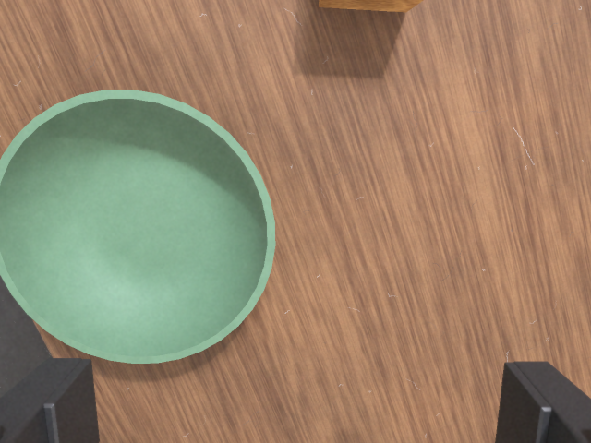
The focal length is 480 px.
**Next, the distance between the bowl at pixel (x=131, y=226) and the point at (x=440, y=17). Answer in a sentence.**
As the crow flies, the bowl at pixel (x=131, y=226) to the point at (x=440, y=17) is 14.8 cm.

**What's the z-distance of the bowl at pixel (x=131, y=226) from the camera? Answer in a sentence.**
The bowl at pixel (x=131, y=226) appears at a camera distance of 19.9 cm.

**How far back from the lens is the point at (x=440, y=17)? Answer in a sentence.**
Seen from the camera, the point at (x=440, y=17) lies at a depth of 18.6 cm.

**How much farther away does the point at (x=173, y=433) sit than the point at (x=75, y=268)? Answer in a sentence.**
Along the optical axis, the point at (x=173, y=433) is offset behind the point at (x=75, y=268) by 3.1 cm.

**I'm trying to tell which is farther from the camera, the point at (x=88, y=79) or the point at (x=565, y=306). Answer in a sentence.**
Ranking the point at (x=88, y=79) and the point at (x=565, y=306) by depth, the farther comes out as the point at (x=565, y=306).

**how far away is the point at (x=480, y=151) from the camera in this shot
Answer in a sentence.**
The point at (x=480, y=151) lies at roughly 19.9 cm from the camera.

